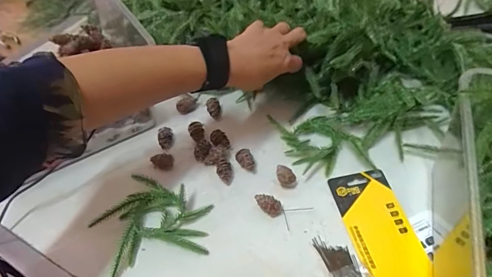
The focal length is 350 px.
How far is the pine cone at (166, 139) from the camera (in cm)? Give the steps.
Edges: (165, 126), (165, 150)
Actual size ≈ 3.6 cm
Size in pixels = 150 - 126 = 24 px
Distance from the camera = focal length × actual size / size in pixels = 350 × 3.6 / 24 = 52.5 cm
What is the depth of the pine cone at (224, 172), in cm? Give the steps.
Edges: (225, 159), (225, 184)
Actual size ≈ 3.4 cm
Size in pixels = 184 - 159 = 25 px
Distance from the camera = focal length × actual size / size in pixels = 350 × 3.4 / 25 = 47.6 cm
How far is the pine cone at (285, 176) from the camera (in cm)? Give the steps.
Edges: (285, 165), (285, 188)
Actual size ≈ 3.0 cm
Size in pixels = 188 - 165 = 23 px
Distance from the camera = focal length × actual size / size in pixels = 350 × 3.0 / 23 = 45.7 cm
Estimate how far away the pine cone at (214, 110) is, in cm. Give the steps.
Edges: (210, 98), (218, 119)
Actual size ≈ 3.7 cm
Size in pixels = √((218 - 210)² + (119 - 98)²) = 22 px
Distance from the camera = focal length × actual size / size in pixels = 350 × 3.7 / 22 = 58.9 cm
